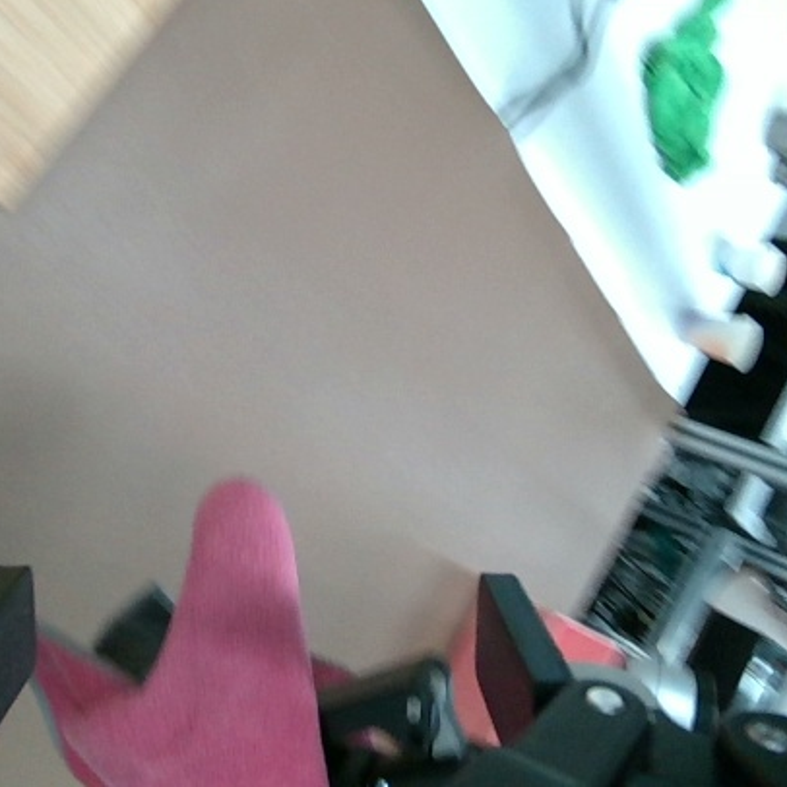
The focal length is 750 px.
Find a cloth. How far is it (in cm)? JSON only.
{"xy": [683, 74], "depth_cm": 90.5}
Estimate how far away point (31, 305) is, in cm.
49.0
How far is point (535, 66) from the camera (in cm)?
75.2
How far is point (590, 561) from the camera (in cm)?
112.3
